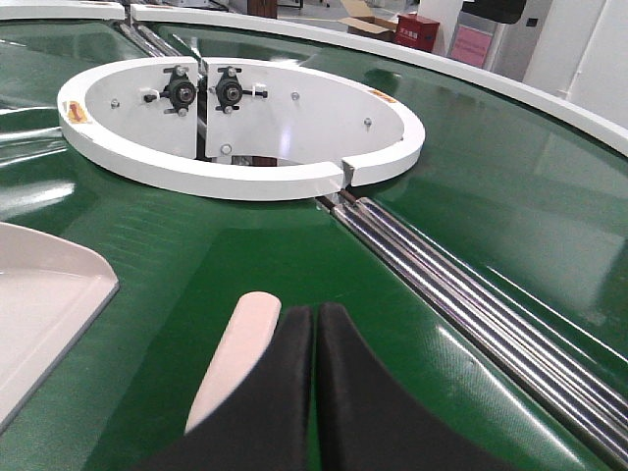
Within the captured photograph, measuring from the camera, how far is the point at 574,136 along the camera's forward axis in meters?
1.148

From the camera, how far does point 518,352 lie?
0.491 metres

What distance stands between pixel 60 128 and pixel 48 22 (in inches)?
28.18

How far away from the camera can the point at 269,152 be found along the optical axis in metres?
1.203

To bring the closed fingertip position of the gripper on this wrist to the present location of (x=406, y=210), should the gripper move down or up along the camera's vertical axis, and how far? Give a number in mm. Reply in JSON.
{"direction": "up", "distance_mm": 42}

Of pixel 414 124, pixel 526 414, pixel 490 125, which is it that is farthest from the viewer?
pixel 490 125

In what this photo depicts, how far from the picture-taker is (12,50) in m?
1.040

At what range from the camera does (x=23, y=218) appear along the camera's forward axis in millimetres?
550

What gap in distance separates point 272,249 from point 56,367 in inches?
9.95

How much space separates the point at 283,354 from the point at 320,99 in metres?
1.077

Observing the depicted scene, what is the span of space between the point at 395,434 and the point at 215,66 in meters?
1.095

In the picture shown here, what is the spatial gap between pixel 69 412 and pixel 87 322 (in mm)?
92

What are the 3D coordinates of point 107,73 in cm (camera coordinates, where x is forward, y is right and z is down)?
(89.0, -37.6, -26.5)

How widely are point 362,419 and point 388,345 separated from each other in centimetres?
41.2

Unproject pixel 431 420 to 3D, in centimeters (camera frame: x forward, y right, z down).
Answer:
(7.0, 1.7, 2.9)

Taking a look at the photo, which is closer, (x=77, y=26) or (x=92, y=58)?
(x=92, y=58)

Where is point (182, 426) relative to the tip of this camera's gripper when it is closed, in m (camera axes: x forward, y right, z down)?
(0.245, -0.099, 0.125)

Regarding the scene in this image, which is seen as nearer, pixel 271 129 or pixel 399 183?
pixel 399 183

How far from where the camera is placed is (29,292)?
1.479 ft

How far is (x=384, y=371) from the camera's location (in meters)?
0.086

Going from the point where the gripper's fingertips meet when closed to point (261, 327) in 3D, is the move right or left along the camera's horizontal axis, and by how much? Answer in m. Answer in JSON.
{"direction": "left", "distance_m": 0.042}

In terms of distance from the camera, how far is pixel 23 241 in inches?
18.14

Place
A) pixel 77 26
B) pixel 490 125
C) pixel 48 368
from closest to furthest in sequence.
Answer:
1. pixel 48 368
2. pixel 490 125
3. pixel 77 26

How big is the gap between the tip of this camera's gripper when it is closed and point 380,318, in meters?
0.391

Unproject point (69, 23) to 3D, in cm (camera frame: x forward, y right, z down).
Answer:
(130.7, -65.3, -52.3)

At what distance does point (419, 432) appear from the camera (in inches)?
2.65

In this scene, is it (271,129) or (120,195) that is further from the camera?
(271,129)
